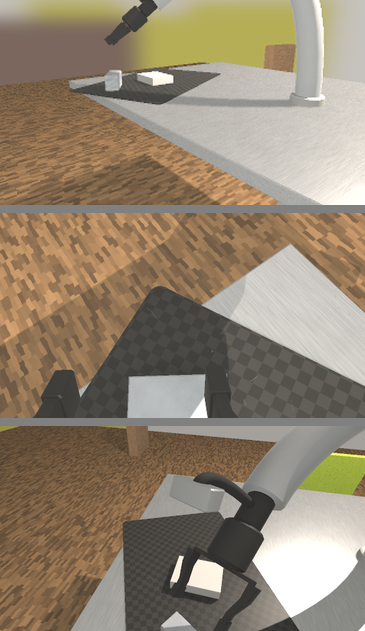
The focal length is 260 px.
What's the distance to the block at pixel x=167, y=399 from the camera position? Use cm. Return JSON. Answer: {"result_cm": 24}
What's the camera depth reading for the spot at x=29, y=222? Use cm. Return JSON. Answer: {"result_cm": 139}
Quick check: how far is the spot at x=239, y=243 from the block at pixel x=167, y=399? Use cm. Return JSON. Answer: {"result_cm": 115}
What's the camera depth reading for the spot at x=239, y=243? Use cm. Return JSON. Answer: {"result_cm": 127}
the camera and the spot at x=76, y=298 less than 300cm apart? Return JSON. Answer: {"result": true}
